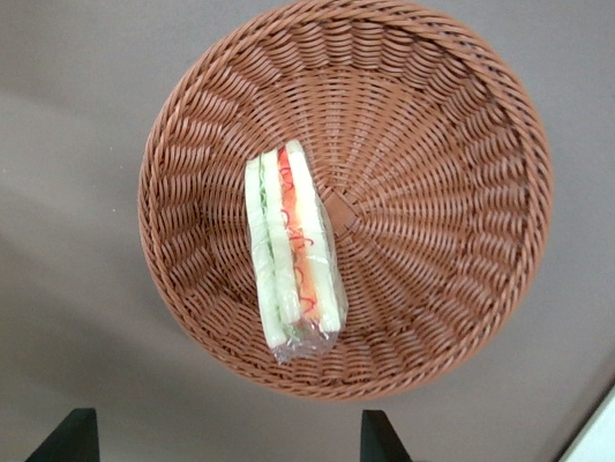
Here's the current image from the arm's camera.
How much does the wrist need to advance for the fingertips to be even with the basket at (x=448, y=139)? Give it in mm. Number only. 195
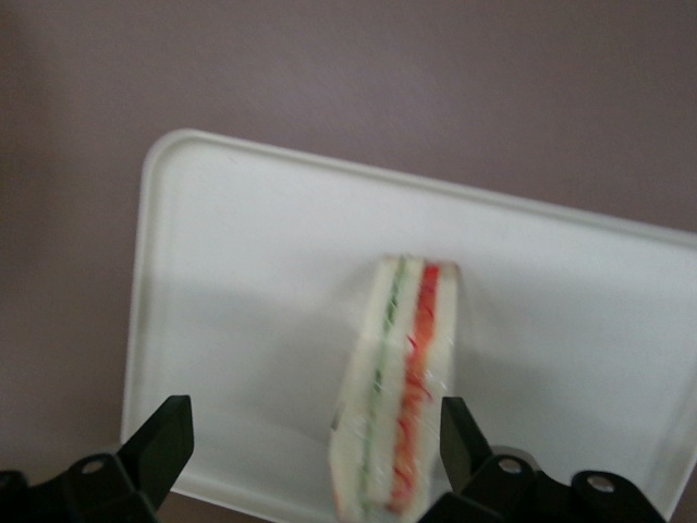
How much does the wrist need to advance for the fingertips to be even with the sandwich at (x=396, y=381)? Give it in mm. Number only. 59
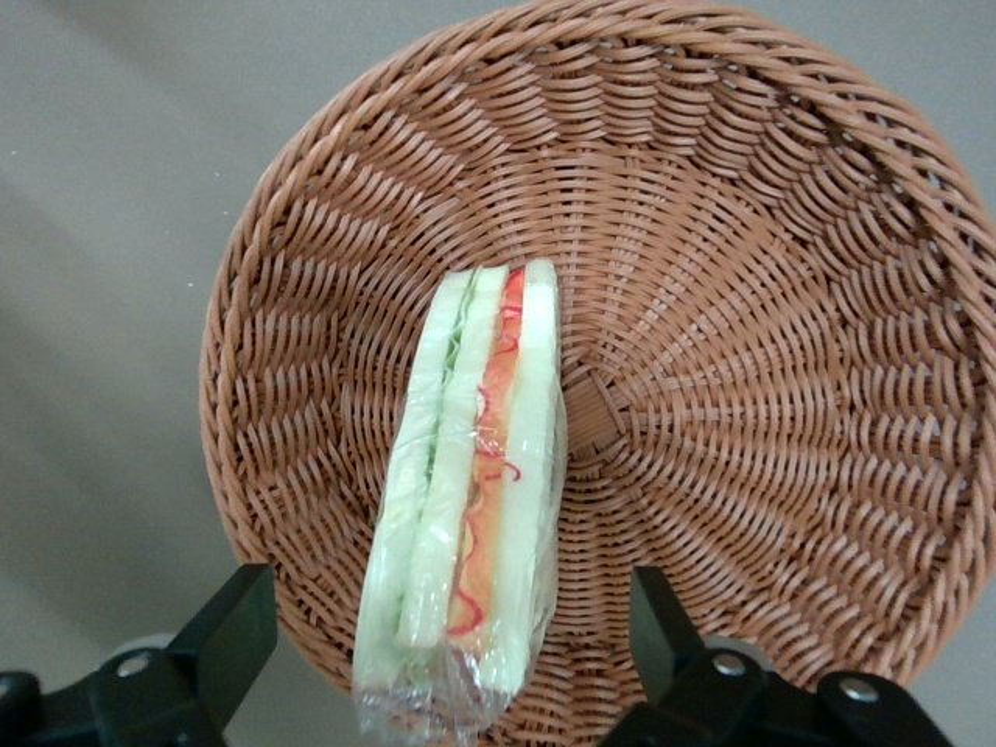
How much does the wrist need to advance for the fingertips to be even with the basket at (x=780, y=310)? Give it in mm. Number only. 86
